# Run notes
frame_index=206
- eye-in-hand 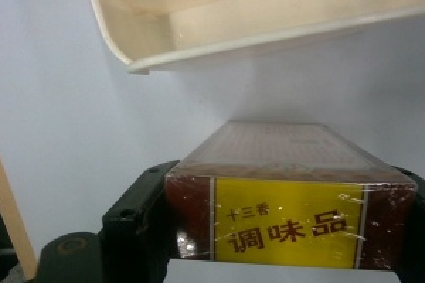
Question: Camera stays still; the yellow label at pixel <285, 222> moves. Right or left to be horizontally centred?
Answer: left

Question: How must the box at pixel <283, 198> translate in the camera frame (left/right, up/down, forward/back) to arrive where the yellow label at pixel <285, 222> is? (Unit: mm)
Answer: right 1 mm; down 6 mm; forward 2 mm

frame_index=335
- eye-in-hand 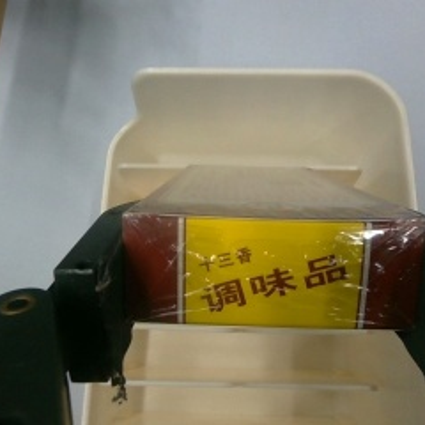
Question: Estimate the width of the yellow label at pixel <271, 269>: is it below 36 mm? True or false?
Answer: true

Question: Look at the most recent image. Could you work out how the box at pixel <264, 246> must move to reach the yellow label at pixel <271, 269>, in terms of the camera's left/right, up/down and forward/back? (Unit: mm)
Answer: right 1 mm; down 5 mm; forward 1 mm

